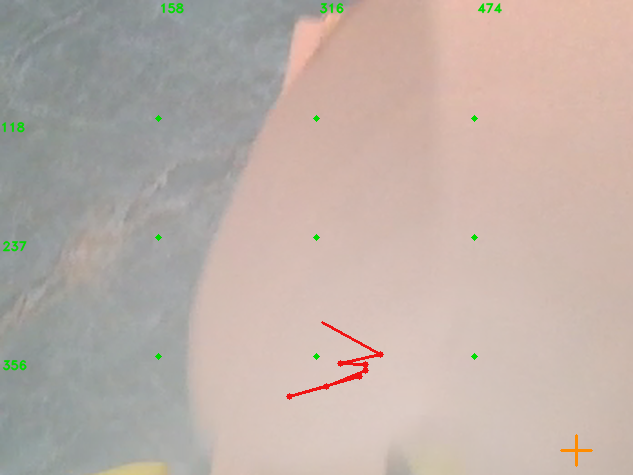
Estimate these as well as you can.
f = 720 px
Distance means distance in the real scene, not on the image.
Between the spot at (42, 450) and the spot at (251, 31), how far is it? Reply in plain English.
The vector from the spot at (251, 31) to the spot at (42, 450) has a length of 118 millimeters.
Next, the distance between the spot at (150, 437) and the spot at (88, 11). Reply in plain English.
The distance of the spot at (150, 437) from the spot at (88, 11) is about 113 millimeters.
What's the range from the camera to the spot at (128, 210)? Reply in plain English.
The camera sees the spot at (128, 210) at a depth of 159 millimeters.
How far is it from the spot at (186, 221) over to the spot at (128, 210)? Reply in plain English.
The real-world distance between the spot at (186, 221) and the spot at (128, 210) is approximately 13 millimeters.
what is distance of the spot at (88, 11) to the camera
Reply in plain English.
The camera sees the spot at (88, 11) at a depth of 184 millimeters.
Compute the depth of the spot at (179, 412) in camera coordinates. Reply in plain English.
From the lens, the spot at (179, 412) is about 140 millimeters away.
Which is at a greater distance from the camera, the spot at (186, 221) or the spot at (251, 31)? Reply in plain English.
Looking at the spot at (186, 221) and the spot at (251, 31), the one further back is the spot at (251, 31).
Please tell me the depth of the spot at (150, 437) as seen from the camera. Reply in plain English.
From the lens, the spot at (150, 437) is about 137 millimeters away.
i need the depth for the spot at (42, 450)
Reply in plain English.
The camera is separated from the spot at (42, 450) by 132 millimeters.
